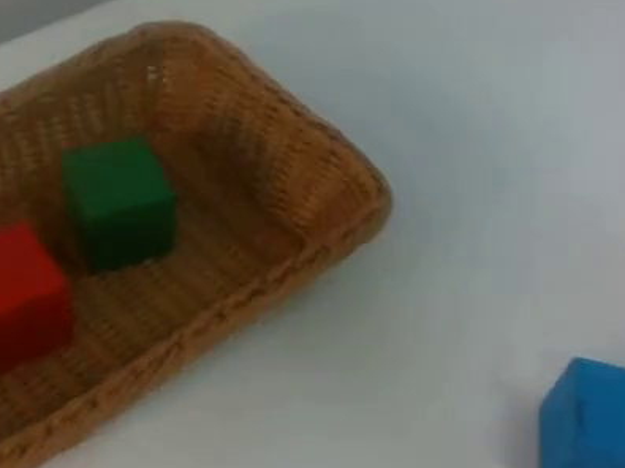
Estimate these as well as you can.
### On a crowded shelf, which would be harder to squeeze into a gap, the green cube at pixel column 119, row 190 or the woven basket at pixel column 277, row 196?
The woven basket.

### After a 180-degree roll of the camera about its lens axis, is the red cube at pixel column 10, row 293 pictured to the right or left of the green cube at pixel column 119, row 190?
Right.

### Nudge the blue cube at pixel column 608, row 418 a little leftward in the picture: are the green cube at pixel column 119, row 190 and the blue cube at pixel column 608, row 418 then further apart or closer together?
Closer together.

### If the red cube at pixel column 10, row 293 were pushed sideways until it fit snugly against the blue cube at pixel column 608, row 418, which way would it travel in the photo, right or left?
Right.

